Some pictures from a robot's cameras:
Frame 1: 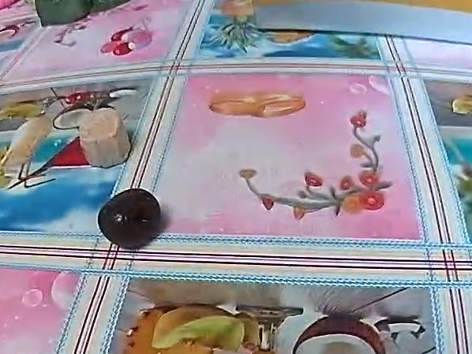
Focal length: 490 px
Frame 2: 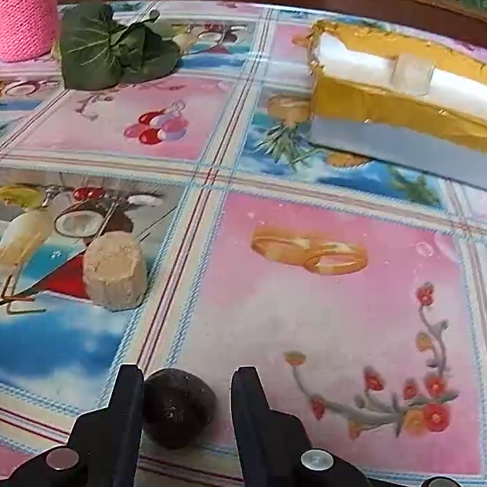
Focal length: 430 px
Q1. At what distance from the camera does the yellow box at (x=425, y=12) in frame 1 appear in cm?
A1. 27.1 cm

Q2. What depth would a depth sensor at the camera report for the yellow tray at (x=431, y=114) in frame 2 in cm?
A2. 19.7 cm

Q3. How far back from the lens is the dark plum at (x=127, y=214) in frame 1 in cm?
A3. 20.4 cm

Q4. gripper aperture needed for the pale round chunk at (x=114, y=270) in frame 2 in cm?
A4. 2.5 cm

